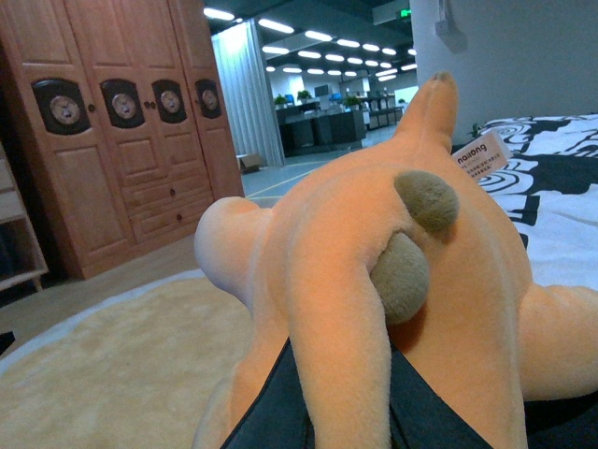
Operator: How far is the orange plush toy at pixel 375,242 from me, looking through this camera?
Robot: about 3.2 in
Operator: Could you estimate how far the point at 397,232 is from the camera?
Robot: about 3.5 in
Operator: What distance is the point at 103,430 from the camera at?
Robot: about 37.8 in
